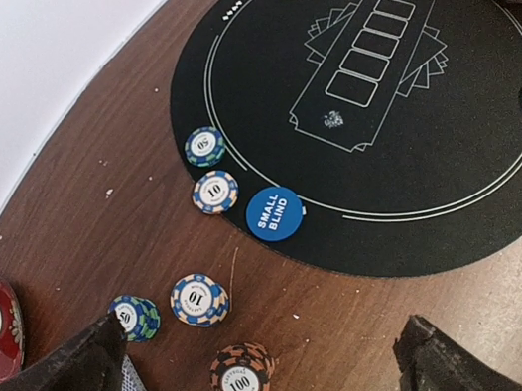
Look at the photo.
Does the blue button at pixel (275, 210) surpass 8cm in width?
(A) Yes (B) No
B
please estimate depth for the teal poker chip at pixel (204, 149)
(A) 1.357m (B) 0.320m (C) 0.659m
B
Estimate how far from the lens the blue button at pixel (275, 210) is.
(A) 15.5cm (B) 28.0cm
B
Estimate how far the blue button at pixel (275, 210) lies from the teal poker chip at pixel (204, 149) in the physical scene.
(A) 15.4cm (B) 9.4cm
B
